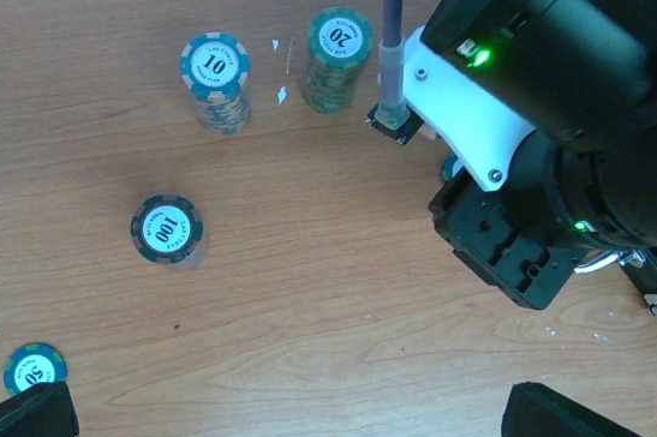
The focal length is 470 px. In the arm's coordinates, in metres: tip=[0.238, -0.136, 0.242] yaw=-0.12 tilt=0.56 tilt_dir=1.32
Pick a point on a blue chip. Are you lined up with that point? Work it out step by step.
Blue chip: at (35, 363)
Spot straight below the gripper: (262, 334)
Offset right in the image ≈ -0.150 m
Offset up in the image ≈ -0.018 m
Image right, in the arm's axes = (cos(yaw), sin(yaw)) = (cos(-0.12), sin(-0.12)) = (0.993, -0.120)
Image up, in the arm's axes = (-sin(yaw), cos(yaw)) = (0.120, 0.993)
Move = offset right × image right + offset up × image up = -0.150 × (0.993, -0.120) + (-0.018) × (0.120, 0.993) = (-0.151, 0.000) m
New position = tip + move = (0.238, -0.136) + (-0.151, 0.000) = (0.087, -0.136) m
Distance to move = √((-0.151)² + 0.000²) = 0.151 m
Lined up (within 0.02 m)? 0.151 ≥ 0.02, so no
